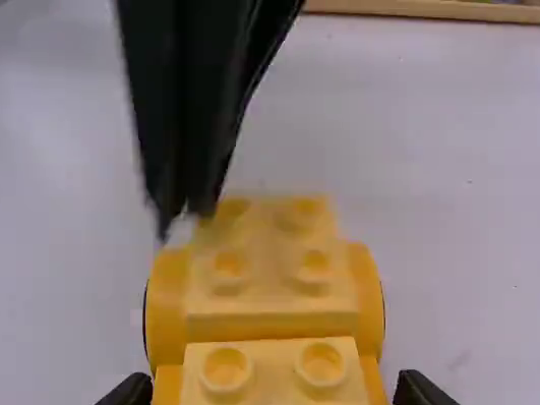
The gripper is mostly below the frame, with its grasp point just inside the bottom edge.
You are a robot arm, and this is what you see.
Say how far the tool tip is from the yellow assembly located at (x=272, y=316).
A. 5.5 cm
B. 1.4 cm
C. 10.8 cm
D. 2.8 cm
D
